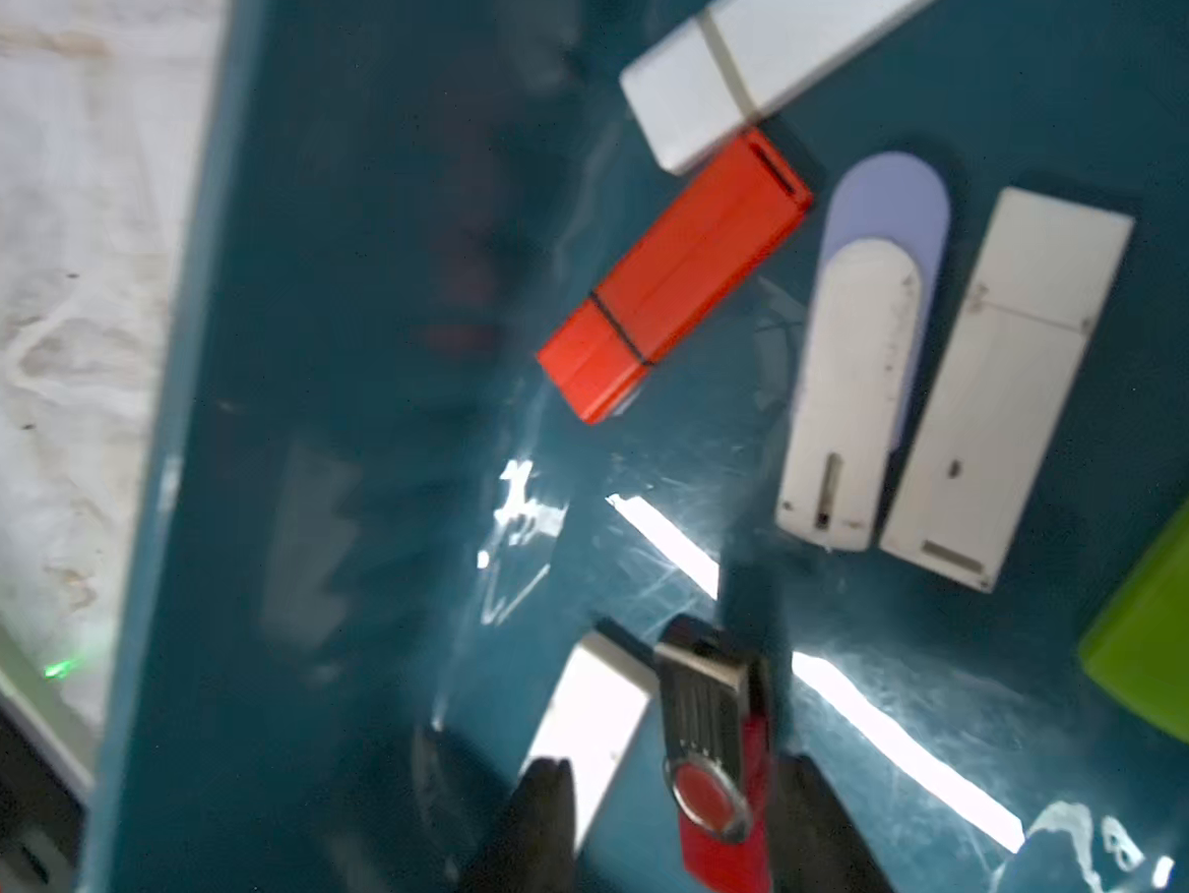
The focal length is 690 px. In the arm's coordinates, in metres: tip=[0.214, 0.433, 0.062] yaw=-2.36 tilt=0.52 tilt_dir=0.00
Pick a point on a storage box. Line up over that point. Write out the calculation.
Storage box: at (346, 325)
Spot straight below the gripper: (728, 709)
Error right in the image ~ -0.050 m
Error up in the image ~ 0.059 m
Image right, in the arm's axes = (cos(yaw), sin(yaw)) = (cos(-2.36), sin(-2.36)) = (-0.710, -0.704)
Image up, in the arm's axes = (-sin(yaw), cos(yaw)) = (0.704, -0.710)
Move = error right * image right + error up * image up = -0.050 * (-0.710, -0.704) + 0.059 * (0.704, -0.710) = (0.077, -0.007) m
Target = tip + move = (0.214, 0.433) + (0.077, -0.007) = (0.291, 0.426) m
Length of the move = sqrt(0.077**2 + (-0.007)**2) = 0.077 m
Already lined up (within 0.02 m)? 0.077 >= 0.02, so no
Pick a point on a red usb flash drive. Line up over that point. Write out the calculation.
Red usb flash drive: at (709, 748)
Spot straight below the gripper: (728, 709)
Error right in the image ~ -0.004 m
Error up in the image ~ -0.008 m
Image right, in the arm's axes = (cos(yaw), sin(yaw)) = (cos(-2.36), sin(-2.36)) = (-0.710, -0.704)
Image up, in the arm's axes = (-sin(yaw), cos(yaw)) = (0.704, -0.710)
Move = error right * image right + error up * image up = -0.004 * (-0.710, -0.704) + (-0.008) * (0.704, -0.710) = (-0.003, 0.008) m
Target = tip + move = (0.214, 0.433) + (-0.003, 0.008) = (0.211, 0.441) m
Length of the move = sqrt((-0.003)**2 + 0.008**2) = 0.009 m
Already lined up (within 0.02 m)? 0.009 < 0.02, so yes
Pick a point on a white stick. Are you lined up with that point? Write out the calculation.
White stick: at (595, 724)
Spot straight below the gripper: (728, 709)
Error right in the image ~ -0.032 m
Error up in the image ~ -0.015 m
Image right, in the arm's axes = (cos(yaw), sin(yaw)) = (cos(-2.36), sin(-2.36)) = (-0.710, -0.704)
Image up, in the arm's axes = (-sin(yaw), cos(yaw)) = (0.704, -0.710)
Move = error right * image right + error up * image up = -0.032 * (-0.710, -0.704) + (-0.015) * (0.704, -0.710) = (0.012, 0.033) m
Target = tip + move = (0.214, 0.433) + (0.012, 0.033) = (0.226, 0.466) m
Length of the move = sqrt(0.012**2 + 0.033**2) = 0.035 m
Lined up (within 0.02 m)? 0.035 >= 0.02, so no
